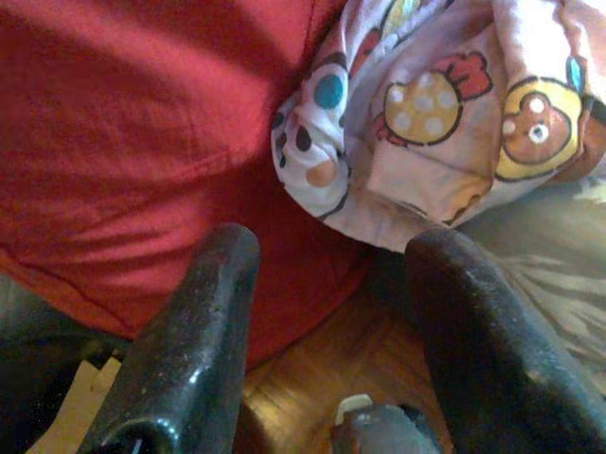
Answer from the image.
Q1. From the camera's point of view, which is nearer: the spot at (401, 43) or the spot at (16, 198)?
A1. The spot at (16, 198).

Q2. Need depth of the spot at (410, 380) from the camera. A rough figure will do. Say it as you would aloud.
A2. Six hundred thirty-six millimetres.

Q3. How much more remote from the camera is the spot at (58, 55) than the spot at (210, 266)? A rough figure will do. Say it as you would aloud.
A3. Seventy-one millimetres.

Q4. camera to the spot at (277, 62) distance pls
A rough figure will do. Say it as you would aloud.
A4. Two hundred ninety-one millimetres.

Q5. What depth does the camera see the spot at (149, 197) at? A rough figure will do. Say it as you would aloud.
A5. Two hundred sixty-two millimetres.

